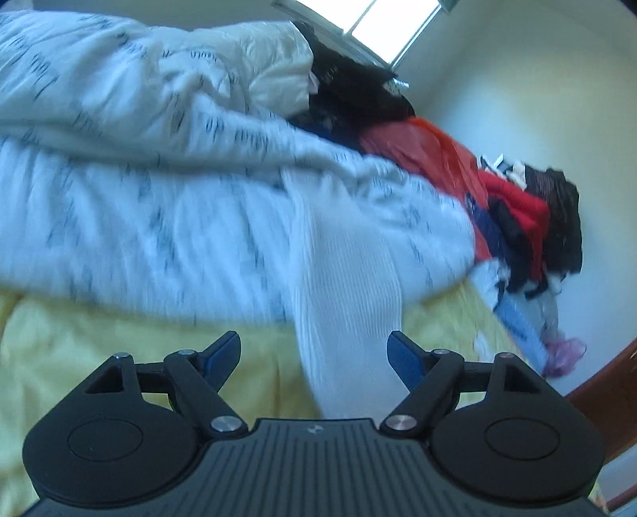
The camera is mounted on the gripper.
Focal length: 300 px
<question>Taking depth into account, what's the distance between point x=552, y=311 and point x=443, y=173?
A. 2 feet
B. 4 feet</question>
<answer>B. 4 feet</answer>
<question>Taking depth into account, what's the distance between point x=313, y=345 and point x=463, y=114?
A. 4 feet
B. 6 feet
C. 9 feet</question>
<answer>C. 9 feet</answer>
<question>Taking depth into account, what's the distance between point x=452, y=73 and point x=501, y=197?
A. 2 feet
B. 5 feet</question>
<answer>B. 5 feet</answer>
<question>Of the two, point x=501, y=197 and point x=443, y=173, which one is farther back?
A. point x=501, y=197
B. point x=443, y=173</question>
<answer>A. point x=501, y=197</answer>
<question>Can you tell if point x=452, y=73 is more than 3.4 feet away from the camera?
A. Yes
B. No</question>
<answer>A. Yes</answer>
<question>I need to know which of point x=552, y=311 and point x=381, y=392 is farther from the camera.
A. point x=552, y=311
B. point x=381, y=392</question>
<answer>A. point x=552, y=311</answer>
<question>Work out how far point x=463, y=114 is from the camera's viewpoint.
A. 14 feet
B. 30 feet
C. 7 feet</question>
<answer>C. 7 feet</answer>
